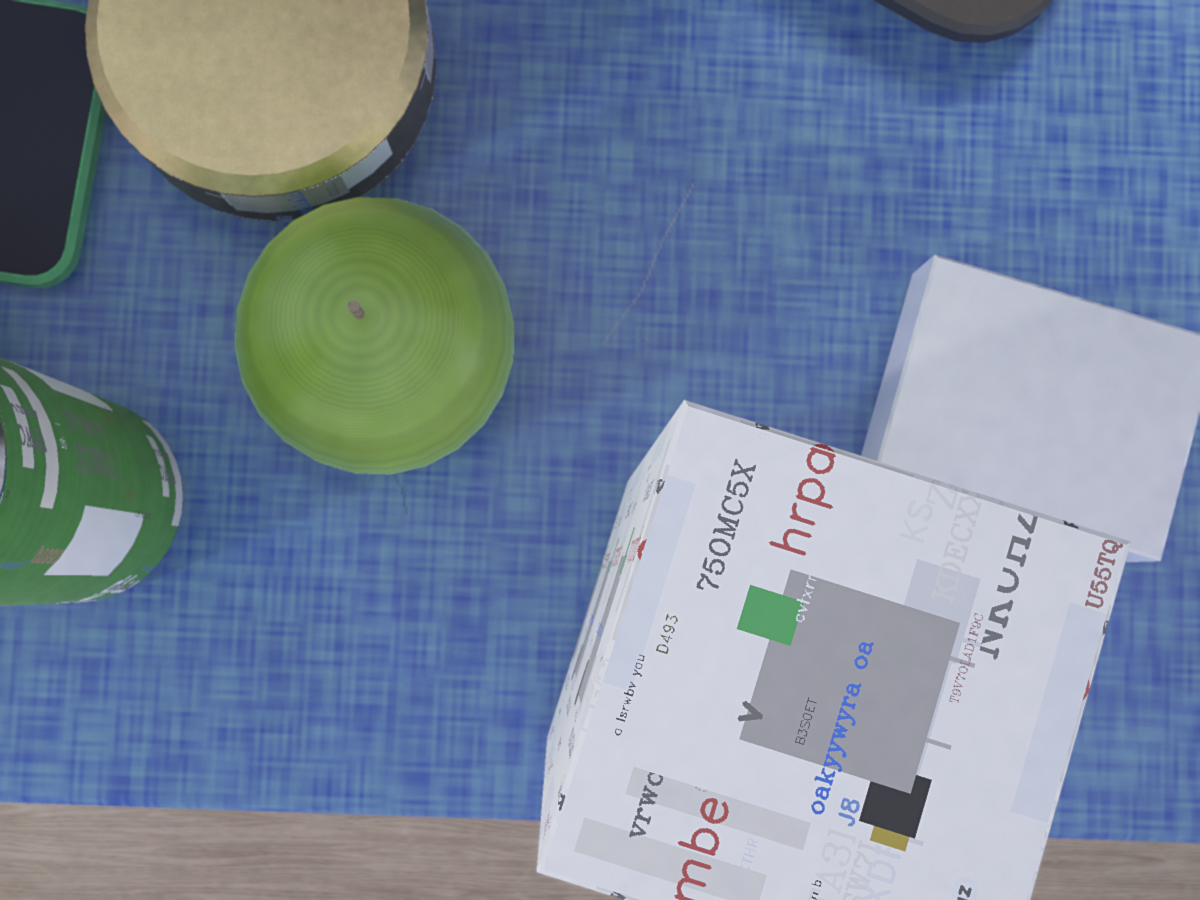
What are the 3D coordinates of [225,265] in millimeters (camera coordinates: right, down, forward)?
(-100, -49, 401)

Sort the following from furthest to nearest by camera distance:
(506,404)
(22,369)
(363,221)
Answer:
(506,404)
(363,221)
(22,369)

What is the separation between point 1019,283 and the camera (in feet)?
1.244

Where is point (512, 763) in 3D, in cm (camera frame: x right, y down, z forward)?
(-2.3, 8.2, 39.2)

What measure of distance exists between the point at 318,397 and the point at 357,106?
78 millimetres

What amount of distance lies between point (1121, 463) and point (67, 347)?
0.900ft

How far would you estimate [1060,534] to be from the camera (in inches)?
8.50

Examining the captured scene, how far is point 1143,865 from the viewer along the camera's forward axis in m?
1.297

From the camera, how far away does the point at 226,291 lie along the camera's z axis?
0.400 metres

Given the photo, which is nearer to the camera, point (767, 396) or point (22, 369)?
point (22, 369)

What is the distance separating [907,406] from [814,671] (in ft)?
0.571

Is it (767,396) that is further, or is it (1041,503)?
(767,396)

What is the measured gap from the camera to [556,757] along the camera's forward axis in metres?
0.277

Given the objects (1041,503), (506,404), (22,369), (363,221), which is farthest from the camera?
(506,404)

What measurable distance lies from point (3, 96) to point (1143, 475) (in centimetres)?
31.0

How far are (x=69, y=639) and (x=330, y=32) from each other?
0.557ft

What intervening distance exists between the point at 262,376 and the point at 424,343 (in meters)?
0.040

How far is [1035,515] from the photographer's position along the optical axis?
0.216 meters

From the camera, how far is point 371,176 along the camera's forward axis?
0.389 m

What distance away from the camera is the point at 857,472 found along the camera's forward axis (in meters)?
0.216

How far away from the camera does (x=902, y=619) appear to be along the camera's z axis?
0.214m

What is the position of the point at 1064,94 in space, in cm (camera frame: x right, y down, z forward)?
(12.7, -9.7, 41.1)
